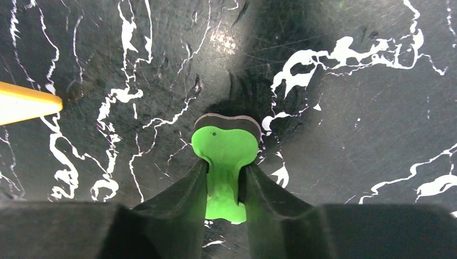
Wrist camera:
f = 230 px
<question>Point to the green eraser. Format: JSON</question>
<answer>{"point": [225, 145]}</answer>
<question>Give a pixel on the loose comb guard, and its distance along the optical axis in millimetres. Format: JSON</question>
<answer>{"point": null, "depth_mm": null}</answer>
